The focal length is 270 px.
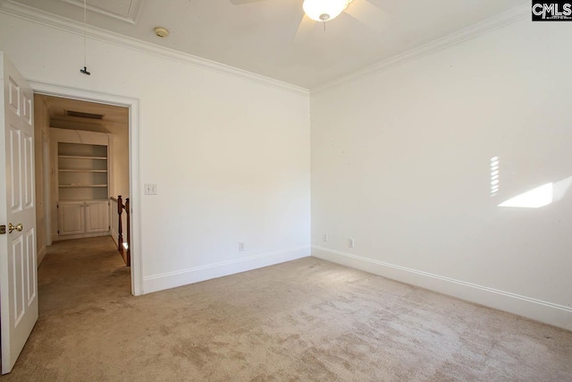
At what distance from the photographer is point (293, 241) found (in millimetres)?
4297

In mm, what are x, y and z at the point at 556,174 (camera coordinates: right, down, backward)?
(2273, -135, -2242)

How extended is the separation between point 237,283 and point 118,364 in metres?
1.58

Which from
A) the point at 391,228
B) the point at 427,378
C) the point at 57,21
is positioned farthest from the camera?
the point at 391,228

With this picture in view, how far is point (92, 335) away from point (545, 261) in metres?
3.83

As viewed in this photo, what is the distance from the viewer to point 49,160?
5434 millimetres

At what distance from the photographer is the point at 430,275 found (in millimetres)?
3020

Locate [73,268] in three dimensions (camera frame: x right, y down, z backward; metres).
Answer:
(-3.05, 1.12, -3.84)

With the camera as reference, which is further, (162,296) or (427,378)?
(162,296)

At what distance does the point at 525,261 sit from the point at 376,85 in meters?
2.49

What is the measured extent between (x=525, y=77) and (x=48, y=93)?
14.2 feet

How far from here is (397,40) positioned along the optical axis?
2.86 m

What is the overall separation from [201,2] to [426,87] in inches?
97.0

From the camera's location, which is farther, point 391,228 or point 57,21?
point 391,228

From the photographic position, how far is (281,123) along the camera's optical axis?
162 inches

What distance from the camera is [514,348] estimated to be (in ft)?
6.40

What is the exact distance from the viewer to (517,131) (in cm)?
243

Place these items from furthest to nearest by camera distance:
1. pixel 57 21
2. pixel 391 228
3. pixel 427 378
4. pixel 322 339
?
pixel 391 228, pixel 57 21, pixel 322 339, pixel 427 378

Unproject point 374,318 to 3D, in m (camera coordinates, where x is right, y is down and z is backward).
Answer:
(0.79, 1.14, -2.40)

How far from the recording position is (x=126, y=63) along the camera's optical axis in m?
2.82

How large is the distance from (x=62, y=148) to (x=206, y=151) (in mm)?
5024

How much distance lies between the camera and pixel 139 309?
256cm
